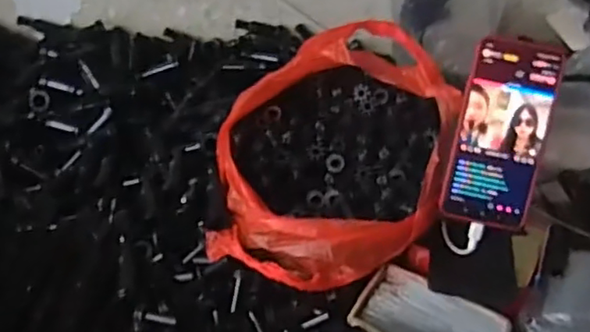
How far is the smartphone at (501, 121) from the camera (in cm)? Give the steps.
Edge pixels: (524, 41), (478, 222)
Real span across the view ~ 16.5 cm
Span in the image = sqrt((524 - 478)**2 + (222 - 41)**2) = 187 px
Focal length ~ 620 px
Depth = focal length * real span / span in the image = 620 * 16.5 / 187 = 54.7 cm
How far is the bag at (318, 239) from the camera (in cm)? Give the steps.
Edge pixels: (333, 28), (333, 289)
Real span across the view ~ 25.4 cm
Span in the image = 289 - 28 = 261 px
Depth = focal length * real span / span in the image = 620 * 25.4 / 261 = 60.3 cm
